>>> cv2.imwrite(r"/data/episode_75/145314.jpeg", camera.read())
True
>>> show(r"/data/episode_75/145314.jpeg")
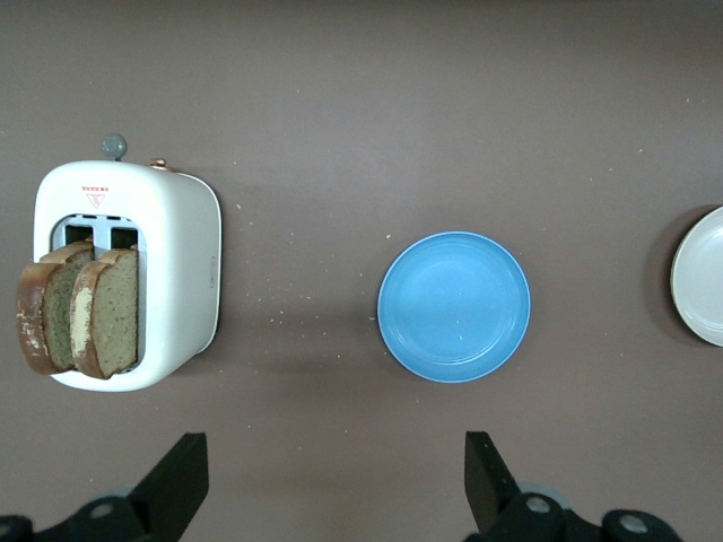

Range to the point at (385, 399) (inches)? Roughly 23.6 inches.
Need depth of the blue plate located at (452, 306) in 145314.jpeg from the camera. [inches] Roughly 22.9 inches from the viewpoint.
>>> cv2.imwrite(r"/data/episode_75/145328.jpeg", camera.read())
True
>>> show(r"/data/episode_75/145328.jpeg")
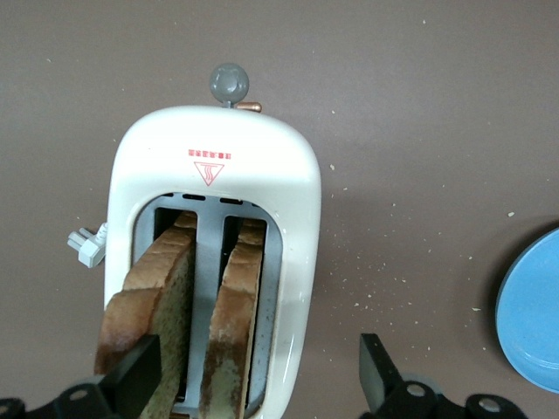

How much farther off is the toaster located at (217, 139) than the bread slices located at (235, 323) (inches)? 1.6 inches behind.
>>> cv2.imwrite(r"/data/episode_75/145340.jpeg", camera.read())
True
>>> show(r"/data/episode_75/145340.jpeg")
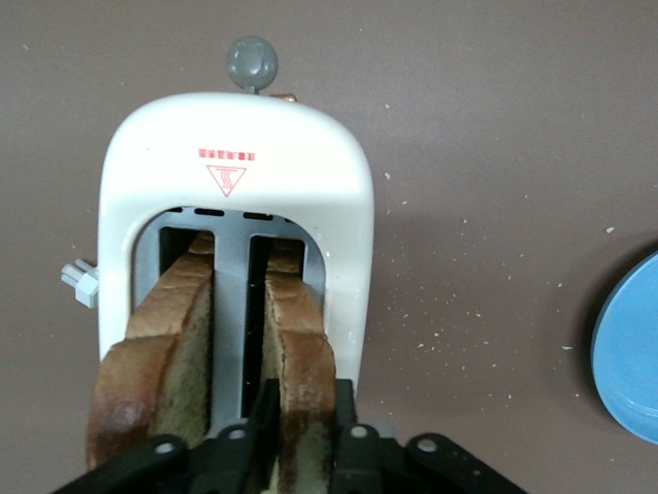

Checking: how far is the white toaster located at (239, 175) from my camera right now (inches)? Maybe 6.7 inches.
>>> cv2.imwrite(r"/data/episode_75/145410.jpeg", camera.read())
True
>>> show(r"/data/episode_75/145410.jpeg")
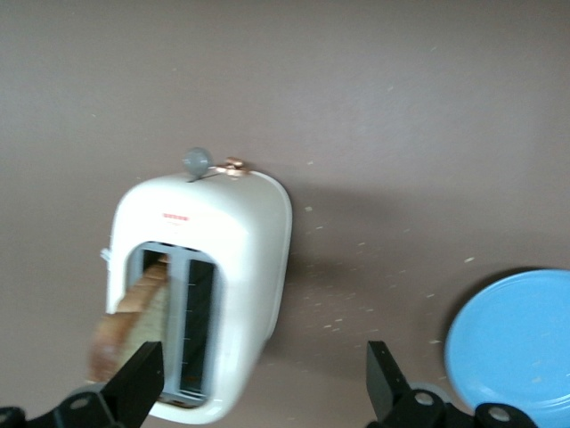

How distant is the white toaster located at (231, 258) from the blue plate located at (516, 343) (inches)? Approximately 14.1 inches.
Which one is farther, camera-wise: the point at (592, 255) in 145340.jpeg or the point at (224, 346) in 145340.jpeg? That would be the point at (592, 255) in 145340.jpeg.
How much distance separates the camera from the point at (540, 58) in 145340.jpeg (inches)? I'd estimate 12.2 inches.
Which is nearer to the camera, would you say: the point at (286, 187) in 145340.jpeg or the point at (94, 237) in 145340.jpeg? The point at (286, 187) in 145340.jpeg is closer to the camera.
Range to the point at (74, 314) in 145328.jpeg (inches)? 15.1 inches, roughly.
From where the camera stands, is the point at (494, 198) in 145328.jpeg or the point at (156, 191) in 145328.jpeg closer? The point at (156, 191) in 145328.jpeg, by the look of it.
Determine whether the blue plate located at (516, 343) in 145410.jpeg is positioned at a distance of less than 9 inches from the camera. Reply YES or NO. NO
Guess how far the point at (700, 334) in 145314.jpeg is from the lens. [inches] I'd say 22.9 inches.
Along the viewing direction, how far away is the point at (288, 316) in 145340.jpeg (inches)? 6.2 inches or so.
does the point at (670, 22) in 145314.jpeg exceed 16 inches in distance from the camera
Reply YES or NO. YES
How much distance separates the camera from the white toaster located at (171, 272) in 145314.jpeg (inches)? Around 16.4 inches.
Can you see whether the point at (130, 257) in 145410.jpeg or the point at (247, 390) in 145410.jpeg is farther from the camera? The point at (247, 390) in 145410.jpeg is deeper.
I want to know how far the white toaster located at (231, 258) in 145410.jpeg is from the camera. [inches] Close to 10.7 inches.
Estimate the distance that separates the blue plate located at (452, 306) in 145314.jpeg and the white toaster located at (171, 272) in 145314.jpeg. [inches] It's about 13.6 inches.
